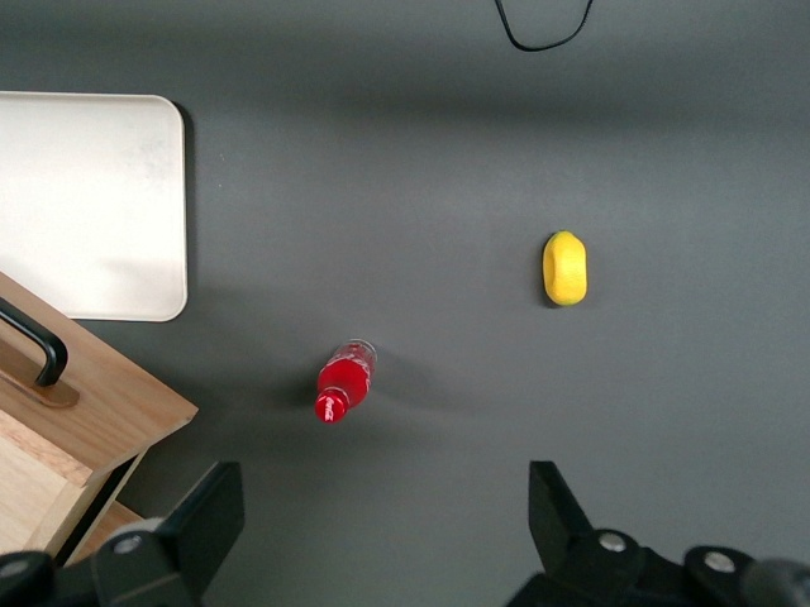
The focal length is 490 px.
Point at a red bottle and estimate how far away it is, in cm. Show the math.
Pixel: (344, 380)
Endpoints: (325, 366), (364, 396)
Span in pixels = √((364 - 325)² + (396 - 366)²) = 49 px
Real span ≈ 4.9 cm
Depth = focal length · real span / span in pixels = 490 · 4.9 / 49 = 49.0 cm
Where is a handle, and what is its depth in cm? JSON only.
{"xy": [55, 348], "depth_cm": 33.3}
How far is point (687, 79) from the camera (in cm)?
56.5
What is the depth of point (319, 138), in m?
0.577
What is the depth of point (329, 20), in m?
0.561
